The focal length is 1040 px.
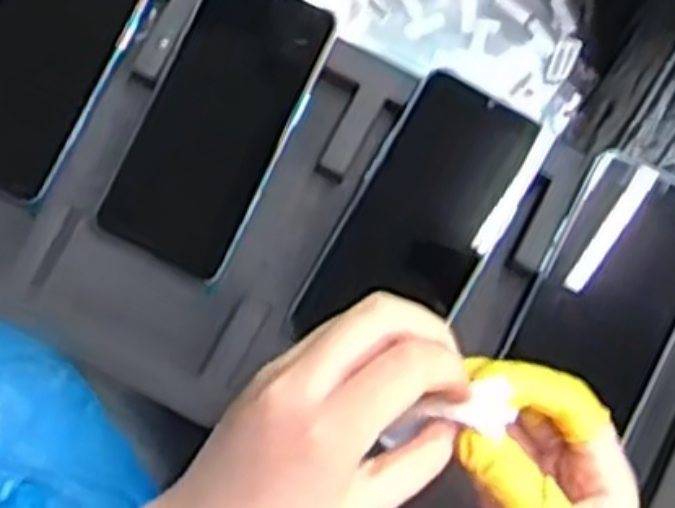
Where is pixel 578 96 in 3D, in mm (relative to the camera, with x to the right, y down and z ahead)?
(190, -124, 819)

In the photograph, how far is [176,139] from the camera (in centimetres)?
57.0

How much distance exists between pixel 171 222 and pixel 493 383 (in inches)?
9.27

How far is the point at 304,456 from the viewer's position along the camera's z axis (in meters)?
0.36

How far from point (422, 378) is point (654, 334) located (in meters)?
0.24

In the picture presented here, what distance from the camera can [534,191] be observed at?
563 millimetres

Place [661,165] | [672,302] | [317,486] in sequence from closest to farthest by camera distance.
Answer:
[317,486]
[672,302]
[661,165]

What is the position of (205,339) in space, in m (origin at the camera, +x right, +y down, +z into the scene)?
(-0.070, 0.045, 0.556)

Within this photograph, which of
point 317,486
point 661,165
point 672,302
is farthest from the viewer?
point 661,165

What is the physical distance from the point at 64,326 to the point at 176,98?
0.14m

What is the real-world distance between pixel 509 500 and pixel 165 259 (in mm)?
255

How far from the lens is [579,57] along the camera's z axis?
2.668ft

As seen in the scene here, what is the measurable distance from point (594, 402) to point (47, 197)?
1.026 feet

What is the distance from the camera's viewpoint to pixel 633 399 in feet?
1.80

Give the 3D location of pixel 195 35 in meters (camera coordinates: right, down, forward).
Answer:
(-0.078, -0.120, 0.567)

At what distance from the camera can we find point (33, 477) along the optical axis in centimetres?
61.9

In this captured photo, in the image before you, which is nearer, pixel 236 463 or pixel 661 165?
pixel 236 463

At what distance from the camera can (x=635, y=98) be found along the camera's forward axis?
0.66m

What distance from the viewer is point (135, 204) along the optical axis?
0.57 metres

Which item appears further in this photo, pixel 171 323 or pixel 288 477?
pixel 171 323

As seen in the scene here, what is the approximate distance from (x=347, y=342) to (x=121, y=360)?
228 mm

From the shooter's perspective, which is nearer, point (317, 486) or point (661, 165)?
point (317, 486)

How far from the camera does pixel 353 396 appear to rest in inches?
13.99
